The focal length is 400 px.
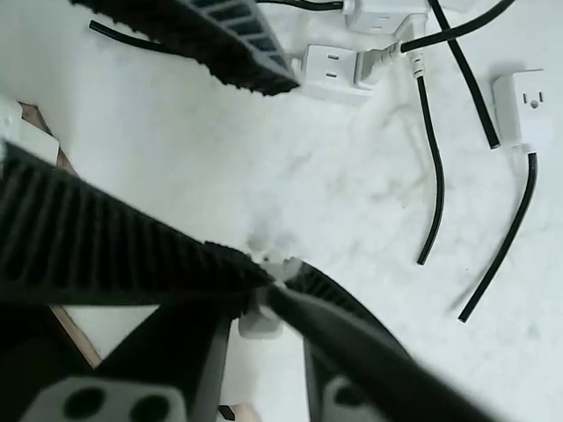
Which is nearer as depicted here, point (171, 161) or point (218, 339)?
point (218, 339)

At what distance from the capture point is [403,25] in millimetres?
279

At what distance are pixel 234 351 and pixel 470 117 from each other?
0.227 metres

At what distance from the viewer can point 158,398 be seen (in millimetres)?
74

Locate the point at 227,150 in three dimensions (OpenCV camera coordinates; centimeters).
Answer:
(-3.2, -3.6, 26.3)

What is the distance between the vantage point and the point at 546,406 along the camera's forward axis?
10.63 inches

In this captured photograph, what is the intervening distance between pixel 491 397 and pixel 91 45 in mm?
351

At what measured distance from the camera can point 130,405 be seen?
7.1cm

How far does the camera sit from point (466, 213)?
277 mm

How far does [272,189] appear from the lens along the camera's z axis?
0.866ft

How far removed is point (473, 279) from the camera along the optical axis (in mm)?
274

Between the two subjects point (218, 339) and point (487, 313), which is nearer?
point (218, 339)

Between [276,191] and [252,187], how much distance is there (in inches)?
0.65

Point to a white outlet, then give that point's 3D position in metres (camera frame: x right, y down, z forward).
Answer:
(523,105), at (0.165, -0.066, 0.267)

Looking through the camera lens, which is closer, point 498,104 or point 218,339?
point 218,339

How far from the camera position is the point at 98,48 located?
0.260m

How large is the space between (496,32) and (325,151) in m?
0.157

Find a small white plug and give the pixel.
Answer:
[260, 322]

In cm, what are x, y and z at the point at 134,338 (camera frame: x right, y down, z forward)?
(-3.2, 3.0, 9.0)
